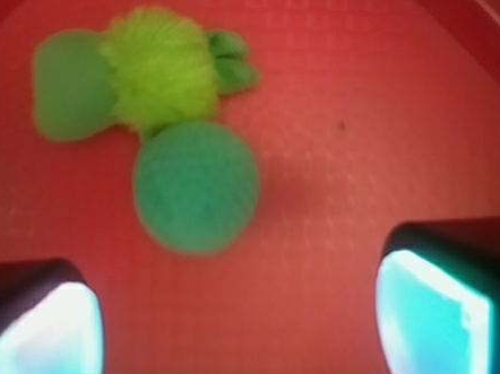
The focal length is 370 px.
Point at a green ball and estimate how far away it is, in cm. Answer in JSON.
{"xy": [195, 172], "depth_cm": 10.5}
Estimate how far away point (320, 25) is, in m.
0.146
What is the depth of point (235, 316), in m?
0.137
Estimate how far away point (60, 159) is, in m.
0.141
